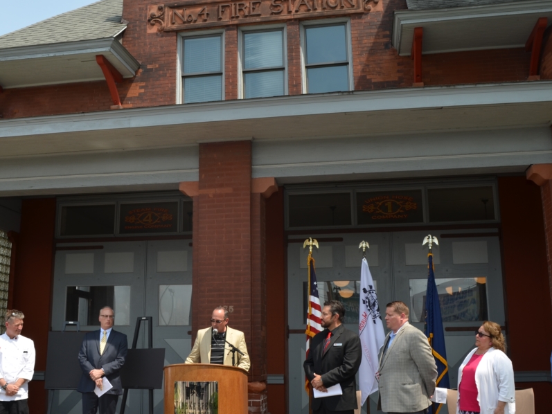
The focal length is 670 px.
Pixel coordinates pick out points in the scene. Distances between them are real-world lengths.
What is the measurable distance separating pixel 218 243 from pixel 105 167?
1995 millimetres

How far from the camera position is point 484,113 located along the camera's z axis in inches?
317

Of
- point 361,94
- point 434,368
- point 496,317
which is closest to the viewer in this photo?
point 434,368

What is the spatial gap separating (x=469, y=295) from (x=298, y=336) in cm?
271

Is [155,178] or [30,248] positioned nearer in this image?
[155,178]

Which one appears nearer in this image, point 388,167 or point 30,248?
point 388,167

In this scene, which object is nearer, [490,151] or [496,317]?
[490,151]

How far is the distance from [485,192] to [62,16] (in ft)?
28.6

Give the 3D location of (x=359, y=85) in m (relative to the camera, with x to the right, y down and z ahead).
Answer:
(1.35, -1.97, 10.96)

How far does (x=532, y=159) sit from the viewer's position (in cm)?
839

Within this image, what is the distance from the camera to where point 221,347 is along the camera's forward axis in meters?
7.37

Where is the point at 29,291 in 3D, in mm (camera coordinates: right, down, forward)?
(-4266, 1456, 11446)

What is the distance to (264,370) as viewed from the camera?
8.31m

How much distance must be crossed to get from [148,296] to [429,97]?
5855 mm

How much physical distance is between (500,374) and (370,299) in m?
2.40

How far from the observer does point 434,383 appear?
248 inches

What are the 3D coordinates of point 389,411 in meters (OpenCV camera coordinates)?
(1.05, 1.90, 6.28)

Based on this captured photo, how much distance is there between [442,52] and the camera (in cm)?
1083

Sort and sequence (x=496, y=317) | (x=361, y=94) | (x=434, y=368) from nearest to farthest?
(x=434, y=368) < (x=361, y=94) < (x=496, y=317)

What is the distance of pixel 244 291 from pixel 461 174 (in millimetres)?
3923

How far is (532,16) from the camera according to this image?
10021 mm

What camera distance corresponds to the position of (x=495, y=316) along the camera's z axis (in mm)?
10311

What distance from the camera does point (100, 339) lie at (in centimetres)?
785
